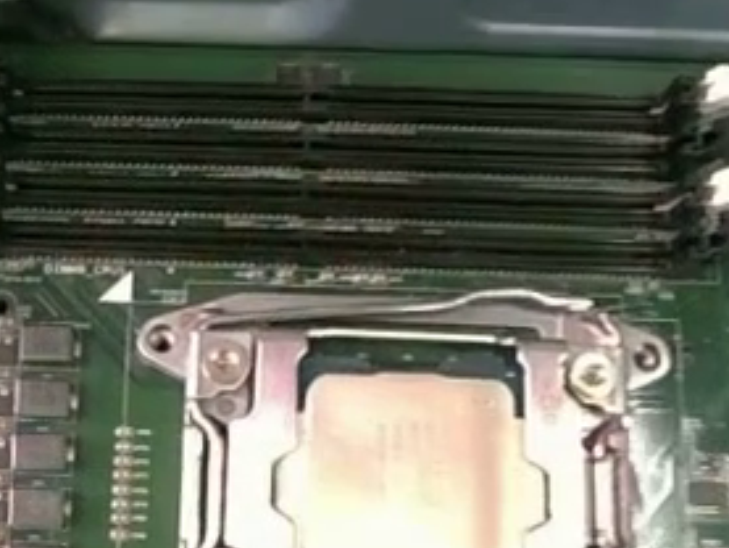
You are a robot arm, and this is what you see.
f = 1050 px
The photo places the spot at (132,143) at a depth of 8.1 in.
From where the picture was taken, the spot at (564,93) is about 8.8 in away.
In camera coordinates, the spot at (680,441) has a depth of 8.3 in.
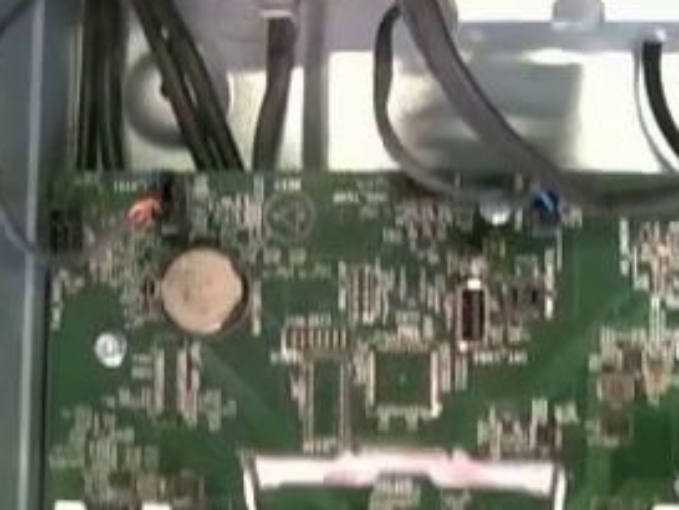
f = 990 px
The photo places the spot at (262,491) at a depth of 9.2 in.
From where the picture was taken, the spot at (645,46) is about 9.7 in away.
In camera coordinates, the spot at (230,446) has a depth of 9.4 in.
